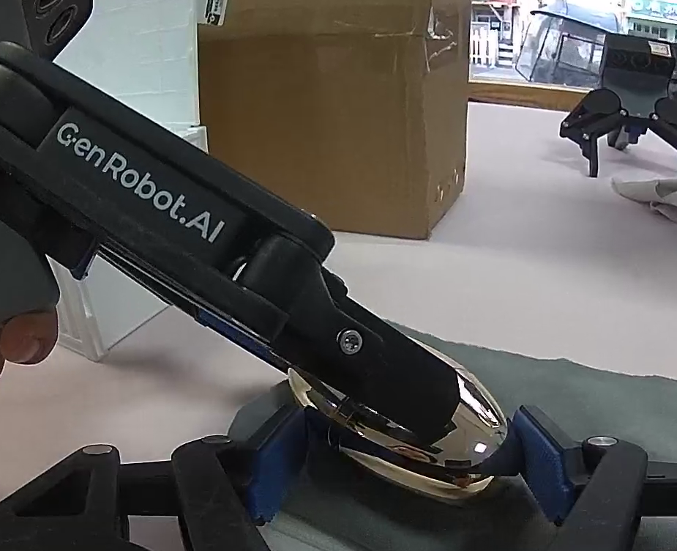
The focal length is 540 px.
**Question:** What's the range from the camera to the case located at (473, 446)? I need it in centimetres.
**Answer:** 11.9 centimetres

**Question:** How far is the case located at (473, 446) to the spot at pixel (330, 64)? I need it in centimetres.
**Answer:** 28.2 centimetres

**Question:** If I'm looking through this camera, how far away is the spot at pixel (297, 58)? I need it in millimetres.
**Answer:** 343 millimetres

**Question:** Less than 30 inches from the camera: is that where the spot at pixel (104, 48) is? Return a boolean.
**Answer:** true

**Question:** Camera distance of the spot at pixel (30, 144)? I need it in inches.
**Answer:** 3.2 inches

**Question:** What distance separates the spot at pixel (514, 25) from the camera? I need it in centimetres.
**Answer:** 333.4 centimetres

